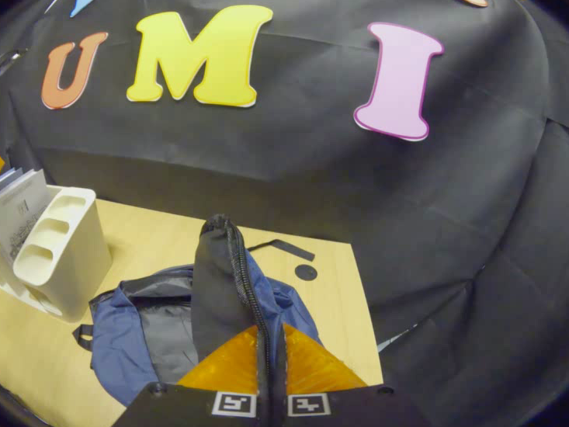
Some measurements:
[request] What depth does the camera see the spot at pixel 409,202 at?
A: 41.4 centimetres B: 60.7 centimetres C: 88.8 centimetres D: 130.1 centimetres
[reply] B
[request] Along the viewing direction, how far away is the spot at pixel 328,268?
A: 65.1 centimetres B: 39.2 centimetres
[reply] A
[request] depth of the spot at pixel 470,135 relative to the spot at pixel 238,272, how much more
A: 33.1 centimetres B: 56.4 centimetres
[reply] A
[request] I need to know which is nearer the camera, the spot at pixel 442,332 or the spot at pixel 72,293.
A: the spot at pixel 442,332 B: the spot at pixel 72,293
[reply] B
[request] Compute the depth of the spot at pixel 376,196 in camera coordinates.
A: 110.0 centimetres B: 62.3 centimetres
[reply] B
[request] distance from the spot at pixel 470,135 to the spot at pixel 238,272?
A: 123.5 centimetres B: 64.4 centimetres
[reply] B
